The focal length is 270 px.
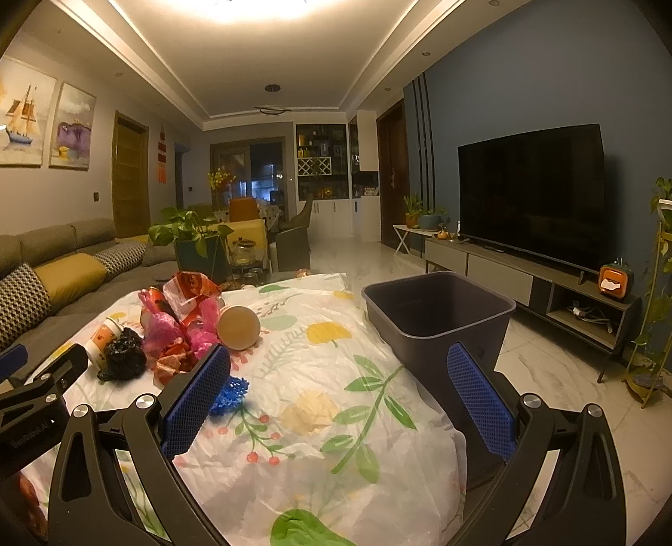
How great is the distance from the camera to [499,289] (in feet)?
4.768

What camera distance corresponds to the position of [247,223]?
2.298m

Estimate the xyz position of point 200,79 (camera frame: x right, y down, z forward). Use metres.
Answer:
(-1.776, -2.545, 2.464)

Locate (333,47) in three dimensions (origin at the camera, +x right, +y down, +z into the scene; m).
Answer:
(-0.027, -2.531, 2.199)

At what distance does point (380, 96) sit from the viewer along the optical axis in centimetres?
335.2

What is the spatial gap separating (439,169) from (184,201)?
4.550m

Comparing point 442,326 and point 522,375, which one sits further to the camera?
point 522,375

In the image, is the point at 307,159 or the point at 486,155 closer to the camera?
the point at 486,155

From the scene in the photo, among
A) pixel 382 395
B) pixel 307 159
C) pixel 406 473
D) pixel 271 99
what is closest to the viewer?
pixel 406 473

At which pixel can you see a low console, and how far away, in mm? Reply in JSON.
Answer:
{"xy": [532, 283], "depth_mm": 1176}

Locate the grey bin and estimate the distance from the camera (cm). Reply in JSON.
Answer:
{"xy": [437, 318], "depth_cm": 55.7}

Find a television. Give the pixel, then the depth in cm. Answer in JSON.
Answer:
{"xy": [532, 193], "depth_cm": 130.3}

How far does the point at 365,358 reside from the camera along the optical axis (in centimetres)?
36.8

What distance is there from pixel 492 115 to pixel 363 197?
119.07 inches

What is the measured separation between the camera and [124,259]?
64.53 inches

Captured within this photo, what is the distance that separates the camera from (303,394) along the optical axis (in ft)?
0.934

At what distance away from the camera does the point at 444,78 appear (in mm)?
2052

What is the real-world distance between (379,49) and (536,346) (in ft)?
10.412

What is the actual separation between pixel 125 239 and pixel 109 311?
2038 millimetres

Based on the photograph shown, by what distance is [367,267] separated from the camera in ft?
9.809
